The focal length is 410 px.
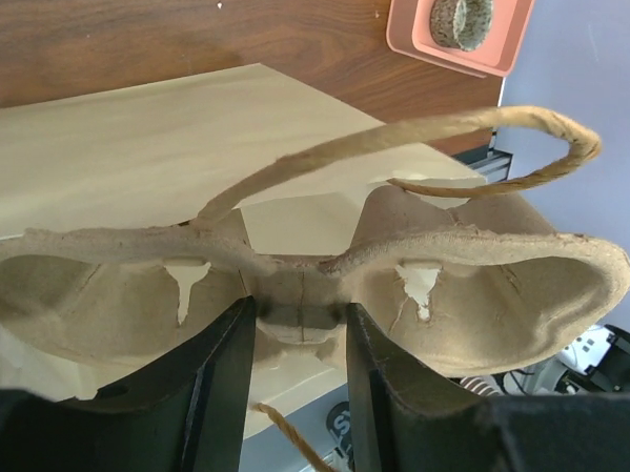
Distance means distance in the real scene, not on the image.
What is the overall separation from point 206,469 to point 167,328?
10.5cm

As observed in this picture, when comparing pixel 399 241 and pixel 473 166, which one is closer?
pixel 399 241

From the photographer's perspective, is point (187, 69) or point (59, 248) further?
point (187, 69)

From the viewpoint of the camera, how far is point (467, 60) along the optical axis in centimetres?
53.5

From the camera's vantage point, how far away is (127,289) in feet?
0.567

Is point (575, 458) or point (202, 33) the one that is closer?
point (575, 458)

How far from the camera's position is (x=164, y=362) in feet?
0.283

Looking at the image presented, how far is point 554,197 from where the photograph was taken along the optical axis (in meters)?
0.696

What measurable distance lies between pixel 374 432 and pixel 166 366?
44 millimetres

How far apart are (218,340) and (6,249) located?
0.279 feet

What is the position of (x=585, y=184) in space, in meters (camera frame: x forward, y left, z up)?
(0.650, -0.438, 0.083)

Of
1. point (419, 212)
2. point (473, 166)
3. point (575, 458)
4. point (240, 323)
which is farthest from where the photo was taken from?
point (473, 166)

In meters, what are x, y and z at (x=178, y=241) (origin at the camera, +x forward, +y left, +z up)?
(0.128, 0.042, -0.002)

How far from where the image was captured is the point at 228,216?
0.139 metres

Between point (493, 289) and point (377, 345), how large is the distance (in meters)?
0.101

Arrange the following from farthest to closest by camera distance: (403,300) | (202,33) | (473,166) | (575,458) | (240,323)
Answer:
(473,166) > (202,33) > (403,300) > (240,323) > (575,458)

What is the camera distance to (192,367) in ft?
0.271

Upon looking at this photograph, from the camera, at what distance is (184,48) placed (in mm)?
360

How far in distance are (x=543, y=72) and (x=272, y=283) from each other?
696 mm

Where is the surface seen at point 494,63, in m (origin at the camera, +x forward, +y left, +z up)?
(0.591, -0.264, 0.253)

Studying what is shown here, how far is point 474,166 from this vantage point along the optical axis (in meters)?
0.706

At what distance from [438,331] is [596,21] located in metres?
0.627

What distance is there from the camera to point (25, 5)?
0.290 m
